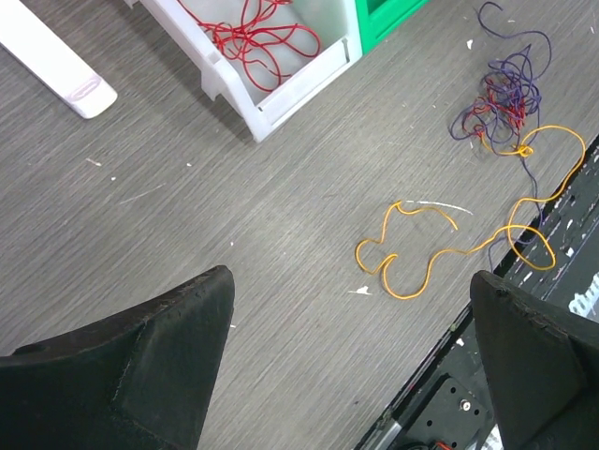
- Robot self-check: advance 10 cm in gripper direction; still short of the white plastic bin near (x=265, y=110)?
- Yes
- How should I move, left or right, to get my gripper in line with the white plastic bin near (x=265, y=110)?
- Left
